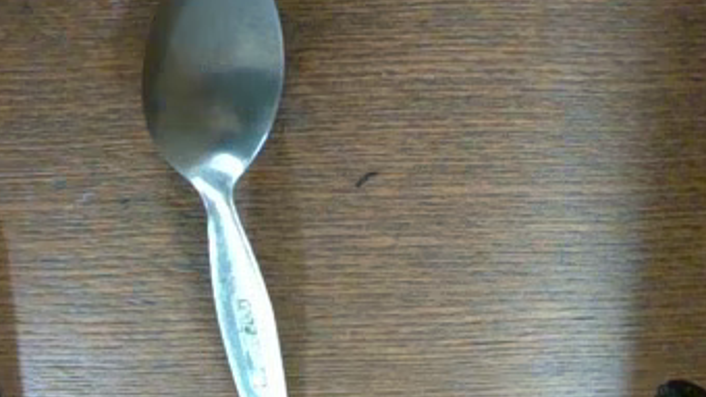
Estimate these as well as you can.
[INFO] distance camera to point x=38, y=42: 5.2 in
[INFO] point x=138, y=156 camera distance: 5.5 in
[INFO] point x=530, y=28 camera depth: 5.2 in
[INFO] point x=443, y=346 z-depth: 6.1 in
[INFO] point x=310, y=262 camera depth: 5.8 in
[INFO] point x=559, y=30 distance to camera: 5.3 in
